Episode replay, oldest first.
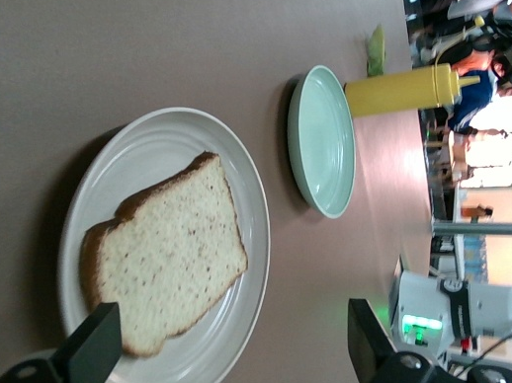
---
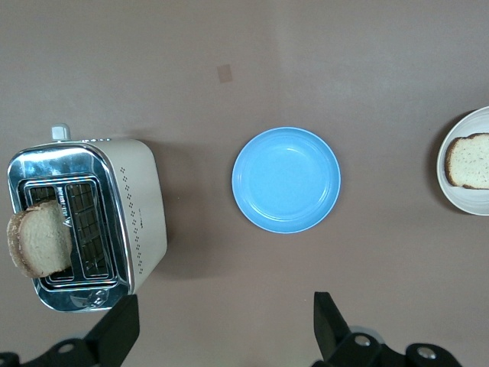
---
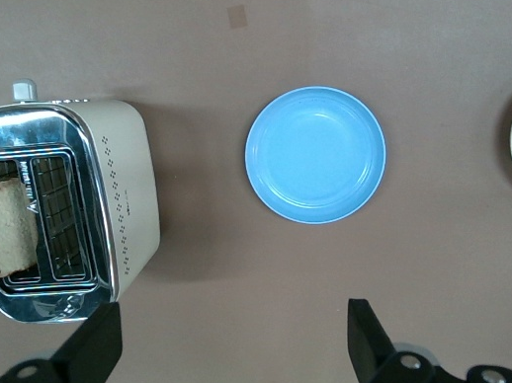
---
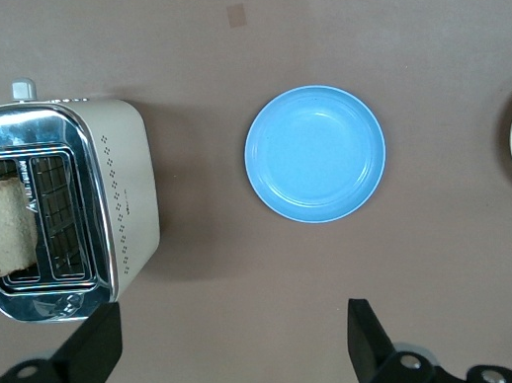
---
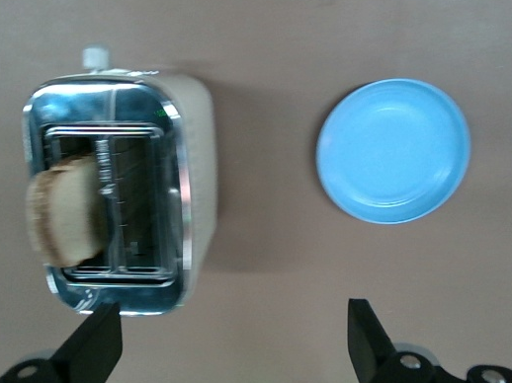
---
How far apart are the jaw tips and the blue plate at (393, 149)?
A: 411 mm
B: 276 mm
A
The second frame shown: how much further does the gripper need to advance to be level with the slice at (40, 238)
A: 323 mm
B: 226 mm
B
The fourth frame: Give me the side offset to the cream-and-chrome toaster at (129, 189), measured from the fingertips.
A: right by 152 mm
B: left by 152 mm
B
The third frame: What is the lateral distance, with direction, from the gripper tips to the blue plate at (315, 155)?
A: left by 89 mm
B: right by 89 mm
B
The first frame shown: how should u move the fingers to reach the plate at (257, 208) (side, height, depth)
Right by 7 mm; up by 4 mm; forward by 189 mm.
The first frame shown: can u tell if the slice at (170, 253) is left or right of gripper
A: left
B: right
A
